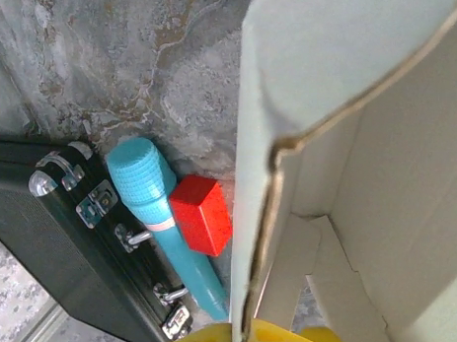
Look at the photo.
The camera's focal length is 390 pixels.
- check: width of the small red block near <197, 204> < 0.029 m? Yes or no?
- no
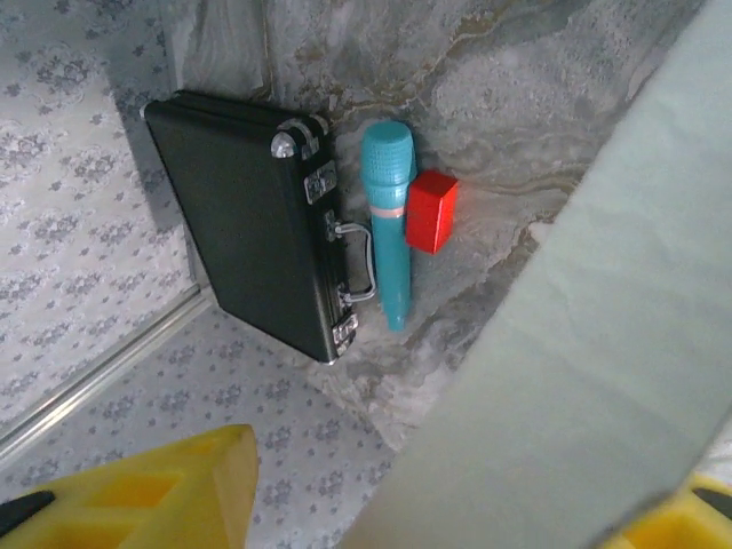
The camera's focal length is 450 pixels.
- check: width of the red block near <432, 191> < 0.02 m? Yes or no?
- no
